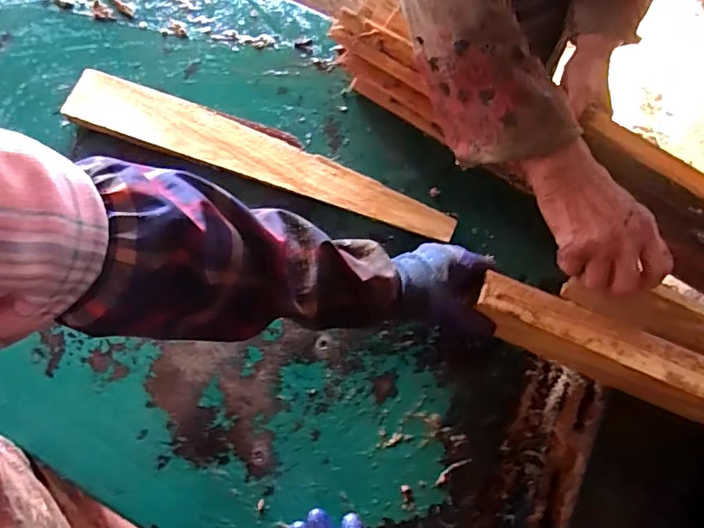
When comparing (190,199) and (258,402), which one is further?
(258,402)

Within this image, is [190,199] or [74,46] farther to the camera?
[74,46]

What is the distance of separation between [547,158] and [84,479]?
0.537 metres

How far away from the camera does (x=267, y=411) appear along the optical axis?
54.2cm

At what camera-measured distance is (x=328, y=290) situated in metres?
0.439

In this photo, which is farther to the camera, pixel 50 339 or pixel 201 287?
pixel 50 339

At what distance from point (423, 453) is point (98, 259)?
1.219 ft

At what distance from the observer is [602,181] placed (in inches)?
18.44

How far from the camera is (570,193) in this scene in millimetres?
479

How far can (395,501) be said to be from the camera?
1.687ft

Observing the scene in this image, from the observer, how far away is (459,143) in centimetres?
53.7

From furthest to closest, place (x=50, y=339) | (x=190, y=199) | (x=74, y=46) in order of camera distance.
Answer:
(x=74, y=46) > (x=50, y=339) > (x=190, y=199)

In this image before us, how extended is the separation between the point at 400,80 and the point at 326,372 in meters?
0.355

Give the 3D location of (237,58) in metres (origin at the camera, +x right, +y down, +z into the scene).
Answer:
(-0.157, -0.280, 0.721)

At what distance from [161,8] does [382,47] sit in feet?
1.131

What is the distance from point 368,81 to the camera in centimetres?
65.4

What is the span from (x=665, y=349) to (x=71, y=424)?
572mm

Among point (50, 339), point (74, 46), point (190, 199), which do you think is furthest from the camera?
point (74, 46)

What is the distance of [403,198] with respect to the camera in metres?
0.620

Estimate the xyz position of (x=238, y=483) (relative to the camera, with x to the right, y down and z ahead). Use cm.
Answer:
(-11.1, 21.5, 51.7)

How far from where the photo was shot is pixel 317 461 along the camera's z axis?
1.726ft

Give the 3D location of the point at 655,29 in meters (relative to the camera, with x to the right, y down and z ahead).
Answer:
(1.045, -0.807, 1.818)

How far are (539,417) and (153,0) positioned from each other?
75.3 centimetres
